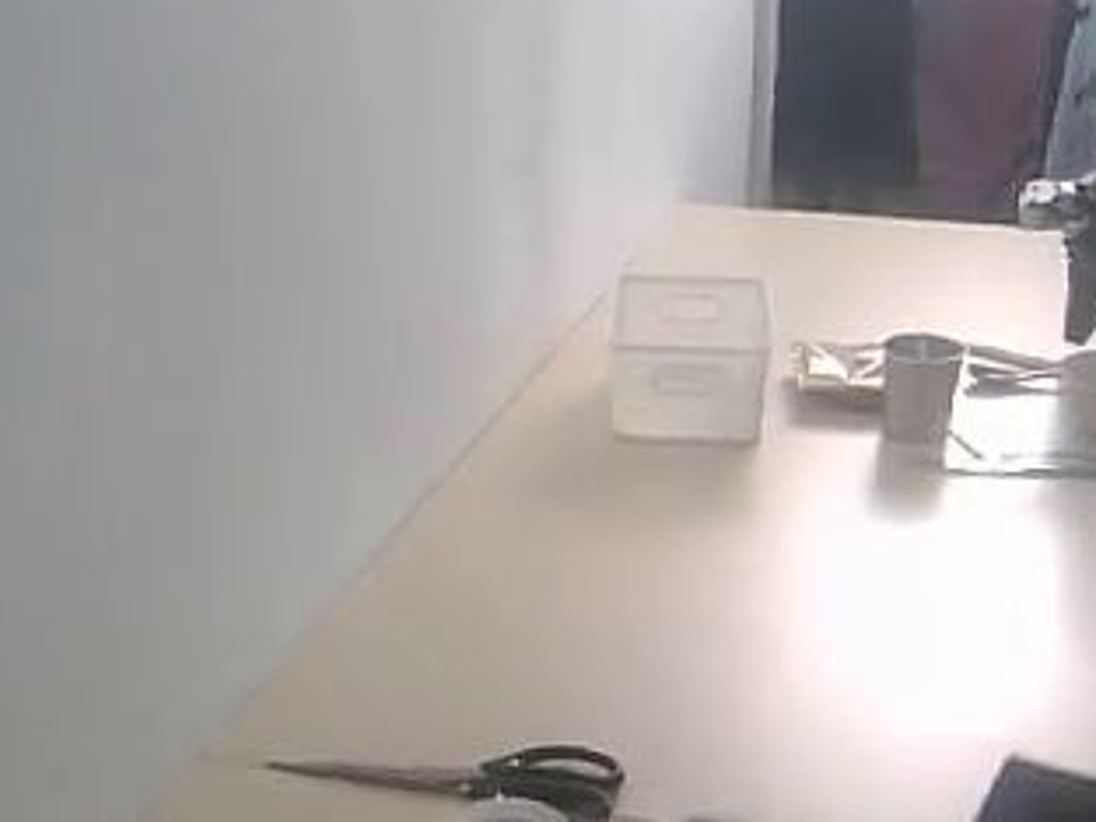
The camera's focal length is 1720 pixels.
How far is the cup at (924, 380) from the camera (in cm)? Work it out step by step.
Real size ≈ 9.8 cm
Opposite edges: (924, 334), (924, 445)
Apparent size = 445 - 334 = 111 px
Depth = focal length · real size / apparent size = 1720 · 9.8 / 111 = 151.9 cm
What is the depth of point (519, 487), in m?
1.32
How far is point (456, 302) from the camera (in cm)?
128.4
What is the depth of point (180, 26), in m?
0.83
